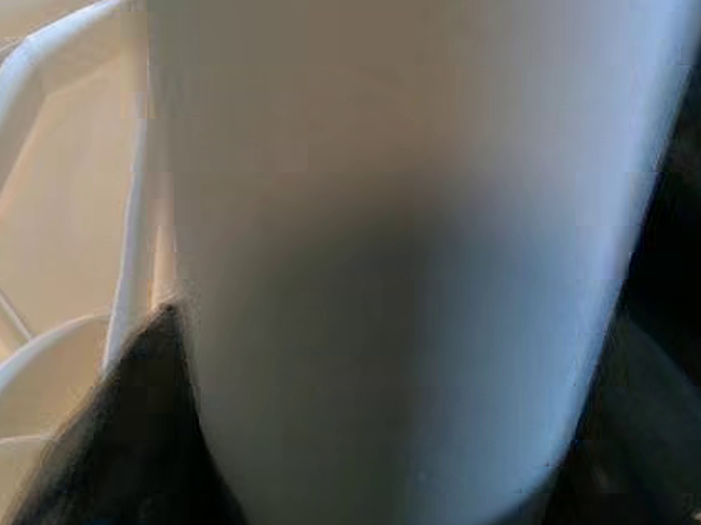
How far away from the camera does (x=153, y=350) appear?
69 millimetres

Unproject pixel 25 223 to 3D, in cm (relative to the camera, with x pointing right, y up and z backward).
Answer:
(-11.6, 1.4, -23.5)

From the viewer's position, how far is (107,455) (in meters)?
0.06

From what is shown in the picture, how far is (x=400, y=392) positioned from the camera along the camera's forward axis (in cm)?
5.3

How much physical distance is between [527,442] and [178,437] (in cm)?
3.1

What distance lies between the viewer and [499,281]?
0.05 m

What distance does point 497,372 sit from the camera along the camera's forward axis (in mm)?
54

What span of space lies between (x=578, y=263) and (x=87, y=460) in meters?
0.04

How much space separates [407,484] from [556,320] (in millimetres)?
18

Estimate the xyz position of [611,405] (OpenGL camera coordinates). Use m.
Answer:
(0.023, -0.013, -0.062)

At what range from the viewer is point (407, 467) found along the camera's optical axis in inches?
2.21

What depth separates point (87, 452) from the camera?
5.9 cm

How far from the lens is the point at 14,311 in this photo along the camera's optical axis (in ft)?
0.65

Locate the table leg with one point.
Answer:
(407, 186)
